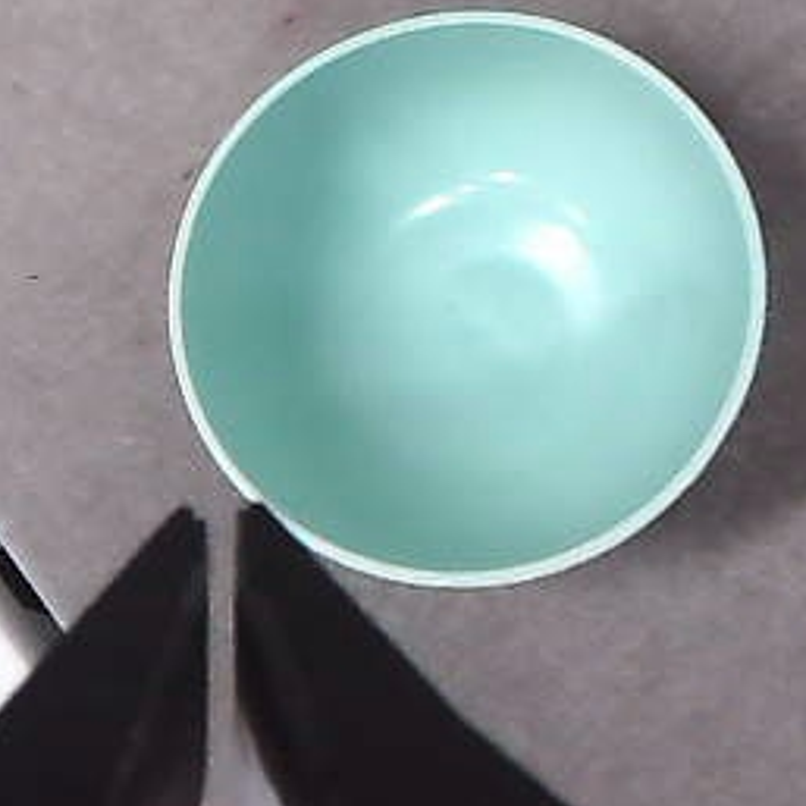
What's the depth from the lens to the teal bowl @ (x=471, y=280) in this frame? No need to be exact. 13 in.
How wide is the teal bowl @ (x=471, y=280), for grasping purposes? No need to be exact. 4 in.
